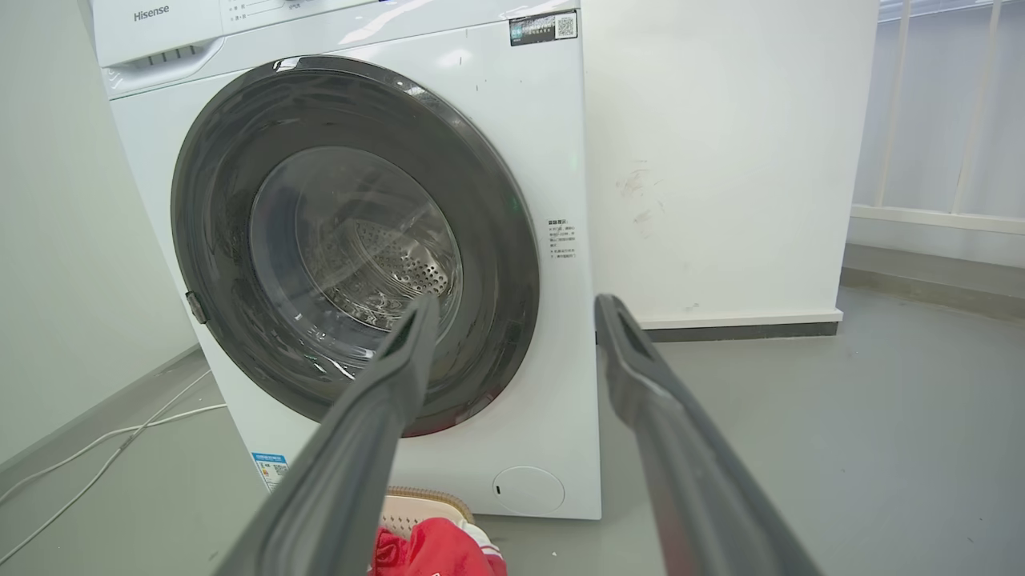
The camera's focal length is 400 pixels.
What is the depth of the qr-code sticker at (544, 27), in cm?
38.2
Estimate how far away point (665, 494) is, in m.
0.07
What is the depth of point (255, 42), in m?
0.43
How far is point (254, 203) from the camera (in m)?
0.51
